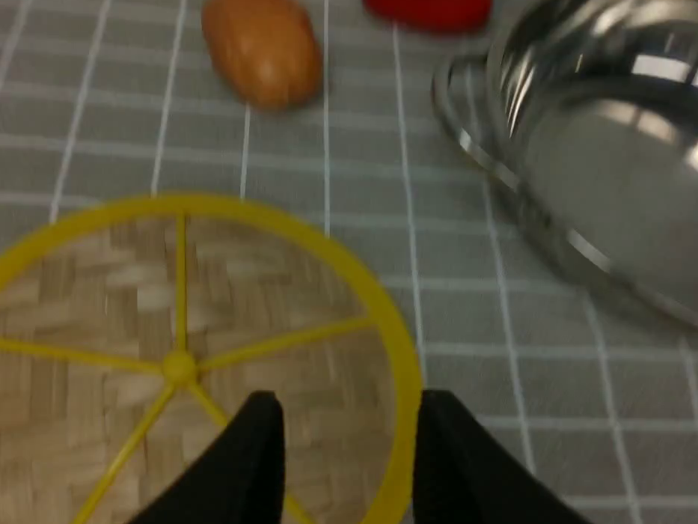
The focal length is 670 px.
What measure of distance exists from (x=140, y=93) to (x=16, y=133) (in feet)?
0.226

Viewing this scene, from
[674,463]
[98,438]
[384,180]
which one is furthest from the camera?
[384,180]

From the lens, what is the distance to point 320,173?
374 mm

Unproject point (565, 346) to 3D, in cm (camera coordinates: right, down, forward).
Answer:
(11.1, 4.4, 34.8)

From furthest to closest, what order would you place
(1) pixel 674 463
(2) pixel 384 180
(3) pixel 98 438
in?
(2) pixel 384 180, (1) pixel 674 463, (3) pixel 98 438

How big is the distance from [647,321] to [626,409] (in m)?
0.048

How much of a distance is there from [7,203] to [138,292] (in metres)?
0.097

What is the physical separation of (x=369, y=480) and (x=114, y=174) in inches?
8.01

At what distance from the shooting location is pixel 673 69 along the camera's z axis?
0.433 meters

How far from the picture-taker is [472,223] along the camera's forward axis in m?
0.375

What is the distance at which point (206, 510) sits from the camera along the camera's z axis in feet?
0.250

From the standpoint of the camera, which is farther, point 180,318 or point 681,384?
point 681,384

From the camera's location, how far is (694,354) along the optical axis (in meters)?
0.361

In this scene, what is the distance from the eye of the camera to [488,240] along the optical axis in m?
0.371

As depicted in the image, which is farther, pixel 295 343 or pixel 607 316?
pixel 607 316

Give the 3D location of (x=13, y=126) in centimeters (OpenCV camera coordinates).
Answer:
(-17.8, -7.2, 35.9)

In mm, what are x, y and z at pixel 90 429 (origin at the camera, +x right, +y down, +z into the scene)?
(-101, 65, 263)

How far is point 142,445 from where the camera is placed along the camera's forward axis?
0.261 metres

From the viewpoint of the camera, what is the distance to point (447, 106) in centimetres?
31.4

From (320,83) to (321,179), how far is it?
0.179ft

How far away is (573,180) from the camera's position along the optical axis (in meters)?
0.396

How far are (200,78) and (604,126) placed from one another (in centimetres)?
24.7

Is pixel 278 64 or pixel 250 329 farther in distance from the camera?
pixel 278 64
